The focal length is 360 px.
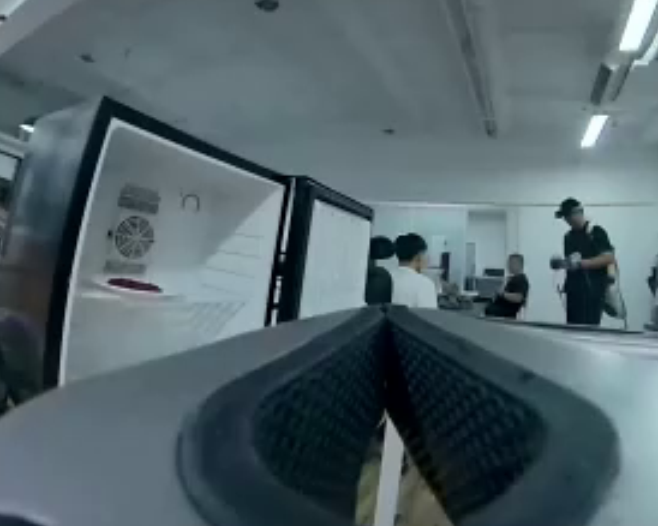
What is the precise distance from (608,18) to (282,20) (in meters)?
3.261

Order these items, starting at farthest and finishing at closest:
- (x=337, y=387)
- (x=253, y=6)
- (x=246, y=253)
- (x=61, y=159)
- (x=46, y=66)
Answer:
(x=46, y=66) → (x=253, y=6) → (x=246, y=253) → (x=61, y=159) → (x=337, y=387)

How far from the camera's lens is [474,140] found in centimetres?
518.2

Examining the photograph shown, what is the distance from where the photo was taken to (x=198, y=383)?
0.081m

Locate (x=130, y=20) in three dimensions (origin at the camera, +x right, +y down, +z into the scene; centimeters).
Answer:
(-228.0, -244.5, 313.2)

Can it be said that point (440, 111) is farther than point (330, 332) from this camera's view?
Yes

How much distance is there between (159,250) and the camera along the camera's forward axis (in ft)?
2.410

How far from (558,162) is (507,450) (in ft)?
20.071

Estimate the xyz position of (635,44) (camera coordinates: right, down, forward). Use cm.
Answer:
(246.1, -155.8, 190.7)

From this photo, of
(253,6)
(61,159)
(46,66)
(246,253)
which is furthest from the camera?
(46,66)

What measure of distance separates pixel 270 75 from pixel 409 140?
246.5cm

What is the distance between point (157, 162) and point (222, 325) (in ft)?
1.154

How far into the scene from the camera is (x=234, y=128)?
17.715ft

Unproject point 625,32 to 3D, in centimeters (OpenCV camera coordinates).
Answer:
(226.6, -157.9, 180.5)

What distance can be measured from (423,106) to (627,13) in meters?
3.040

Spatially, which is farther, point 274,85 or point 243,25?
point 274,85

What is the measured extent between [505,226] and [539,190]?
2.566ft

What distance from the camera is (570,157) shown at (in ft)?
15.706

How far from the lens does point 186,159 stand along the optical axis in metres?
0.570

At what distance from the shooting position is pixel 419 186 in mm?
5324

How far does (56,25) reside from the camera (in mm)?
3220

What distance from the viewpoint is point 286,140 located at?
5.707m
